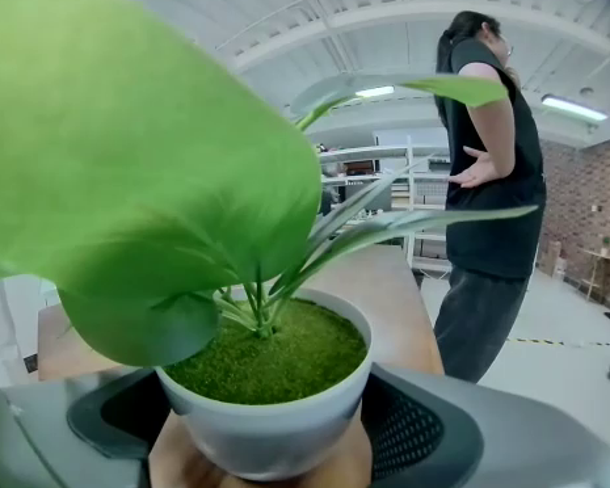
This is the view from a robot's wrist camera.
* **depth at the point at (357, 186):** 272.2 cm
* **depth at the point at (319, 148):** 323.1 cm
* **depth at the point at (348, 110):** 344.8 cm
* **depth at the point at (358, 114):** 340.3 cm
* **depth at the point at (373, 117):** 332.7 cm
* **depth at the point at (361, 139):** 407.1 cm
